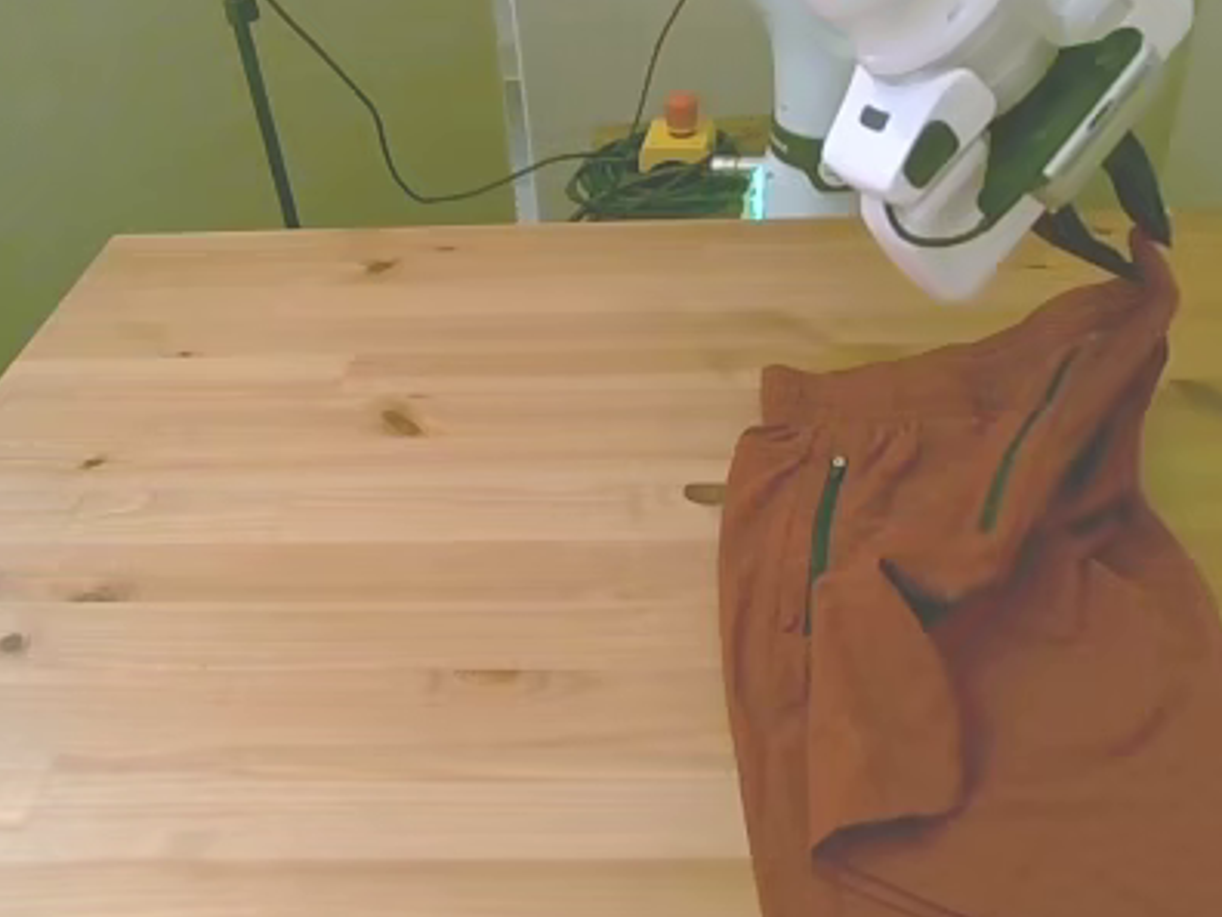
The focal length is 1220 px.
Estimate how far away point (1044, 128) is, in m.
0.605
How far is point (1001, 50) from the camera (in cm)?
54.3
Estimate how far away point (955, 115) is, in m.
0.556
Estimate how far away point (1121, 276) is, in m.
0.669
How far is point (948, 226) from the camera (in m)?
0.601
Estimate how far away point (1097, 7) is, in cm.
58.8
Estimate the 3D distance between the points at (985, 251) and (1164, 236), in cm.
12.7
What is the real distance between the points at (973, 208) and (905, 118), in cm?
6.3
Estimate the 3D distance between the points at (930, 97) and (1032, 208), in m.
0.098
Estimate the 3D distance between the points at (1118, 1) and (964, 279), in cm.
15.2
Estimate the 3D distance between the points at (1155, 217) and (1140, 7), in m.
0.121
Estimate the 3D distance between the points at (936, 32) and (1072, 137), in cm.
11.9
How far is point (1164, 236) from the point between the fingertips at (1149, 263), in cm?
2.4
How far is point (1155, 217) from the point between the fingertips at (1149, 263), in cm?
3.7
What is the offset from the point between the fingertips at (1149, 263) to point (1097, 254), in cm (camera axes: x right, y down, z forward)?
-4.2, -0.4, -3.4
